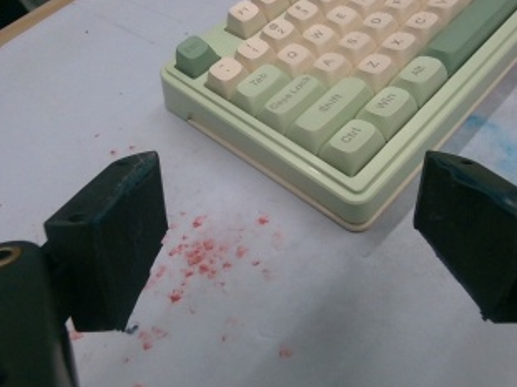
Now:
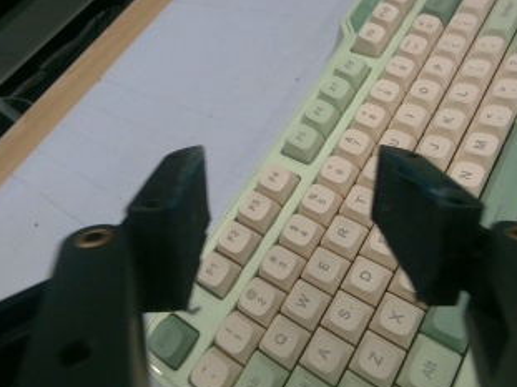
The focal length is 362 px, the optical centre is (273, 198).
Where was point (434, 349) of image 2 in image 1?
[426, 59]
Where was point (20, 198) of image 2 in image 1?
[76, 16]
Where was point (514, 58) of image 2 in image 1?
out of view
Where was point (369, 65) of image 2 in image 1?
out of view
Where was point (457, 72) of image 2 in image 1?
out of view
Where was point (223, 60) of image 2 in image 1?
out of view
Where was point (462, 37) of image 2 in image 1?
out of view
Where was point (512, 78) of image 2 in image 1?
out of view
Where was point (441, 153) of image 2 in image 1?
out of view
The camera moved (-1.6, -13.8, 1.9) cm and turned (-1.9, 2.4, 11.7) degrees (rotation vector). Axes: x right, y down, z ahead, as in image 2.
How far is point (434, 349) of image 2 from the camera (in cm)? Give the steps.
In image 1: (426, 59)
Lens distortion: small
Without the rotation = (426, 59) rotated by (1.9, -2.4, -11.7) degrees = (378, 21)
Shift in y = 21 - 349 = -328 px
Pixels from centre = 21 - 198 = -177 px
Depth = (focal length · move down - pixels from centre · move ahead) / shift = (362 · (-13.8) - (-177) · 1.9) / (-328) = (-4995.6 - (-336.3)) / (-328) = -4659.3 / (-328) = 14.2 cm
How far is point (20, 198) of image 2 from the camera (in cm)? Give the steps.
In image 1: (76, 16)
Lens distortion: small
Without the rotation = (76, 16) rotated by (1.9, -2.4, -11.7) degrees = (17, 43)
Shift in y = 43 - 198 = -155 px
Pixels from centre = 43 - 198 = -155 px
Depth = (focal length · move down - pixels from centre · move ahead) / shift = (362 · (-13.8) - (-155) · 1.9) / (-155) = (-4995.6 - (-294.5)) / (-155) = -4701.1 / (-155) = 30.3 cm
